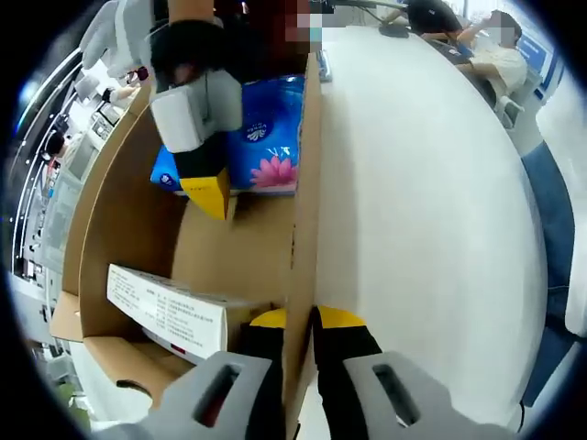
Q1. For this image, determine the depth of point 267,226. (in mm)
A1. 146mm

Q2. the depth at point 269,125 in mm?
A2. 115mm

Q3. How much more distant than point 445,335 is point 213,234 in mm?
A3. 54mm

Q4. Find the depth of point 453,159. (in mm)
A4. 143mm

